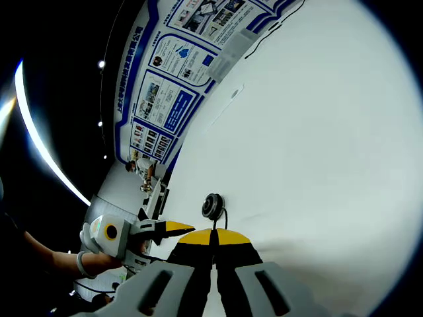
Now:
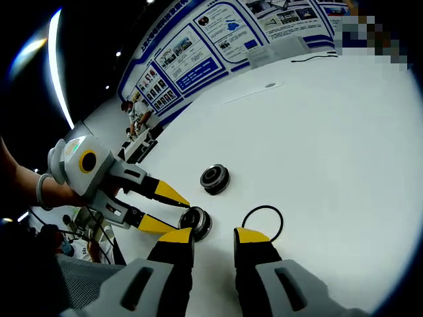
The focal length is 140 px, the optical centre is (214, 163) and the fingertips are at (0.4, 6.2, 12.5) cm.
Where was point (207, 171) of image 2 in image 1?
[204, 203]
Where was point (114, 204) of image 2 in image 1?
[140, 258]
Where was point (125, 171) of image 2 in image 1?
[141, 227]
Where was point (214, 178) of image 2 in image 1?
[210, 207]
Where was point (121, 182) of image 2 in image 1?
[142, 236]
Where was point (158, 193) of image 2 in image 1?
[169, 229]
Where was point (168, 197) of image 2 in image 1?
[176, 229]
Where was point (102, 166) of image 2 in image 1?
[123, 231]
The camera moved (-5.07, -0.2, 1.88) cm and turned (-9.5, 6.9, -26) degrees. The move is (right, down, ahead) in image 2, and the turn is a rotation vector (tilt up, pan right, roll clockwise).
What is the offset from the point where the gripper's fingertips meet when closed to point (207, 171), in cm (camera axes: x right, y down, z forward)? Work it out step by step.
Match in image 1: (204, 203)
Lens distortion: small
Without the rotation = (204, 203) rotated by (9.5, -6.9, 26) degrees = (177, 168)
Shift in x = 177 − 207 = -30 px
Pixels from centre = 177 − 214 = -37 px
Depth = (focal length × move right − pixels from centre × move ahead) / shift = (140 × (-5.07) − (-37) × 1.88) / (-30) = (-709.8 − (-69.56)) / (-30) = -640.24 / (-30) = 21.3 cm
Right of the camera = (x − centre x) × depth / focal length = (207 − 214) × 21.3 / 140 = -1.1 cm
Down from the camera = (y − centre y) × depth / focal length = (171 − 163) × 21.3 / 140 = 1.2 cm
Offset = (right, down, depth) − fingertips = (-1.1, 1.2, 21.3) − (0.4, 6.2, 12.5) = (-1.5, -5.0, 8.8) cm
Between the fingers? no
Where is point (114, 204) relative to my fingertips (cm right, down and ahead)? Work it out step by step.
Match in image 1: (140, 258)
Lens distortion: too large to triangulate
Depth by eye ≈ 13.3 cm
Right of the camera ≈ -12.1 cm
Down from the camera ≈ 5.0 cm
Offset = (right, down, depth) − fingertips = (-12.1, 5.0, 13.3) − (0.4, 6.2, 12.5) = (-12.5, -1.2, 0.8) cm
Between the fingers? no
